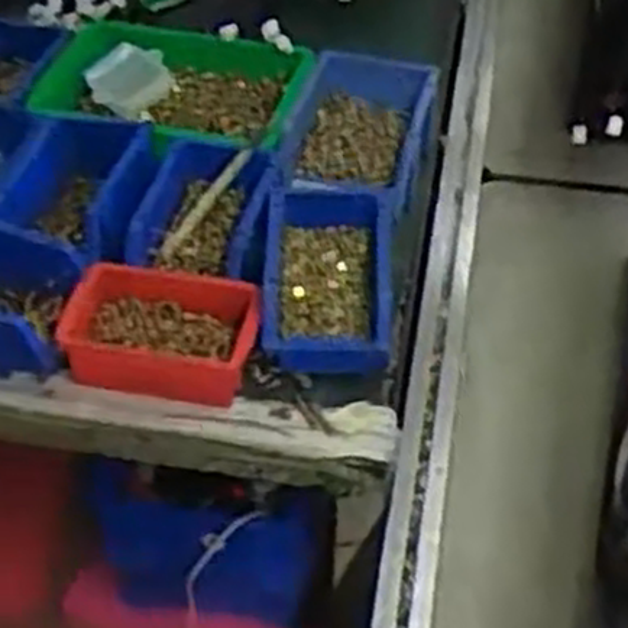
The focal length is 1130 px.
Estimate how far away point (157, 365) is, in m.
0.870
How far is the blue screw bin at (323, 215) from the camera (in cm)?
93.5
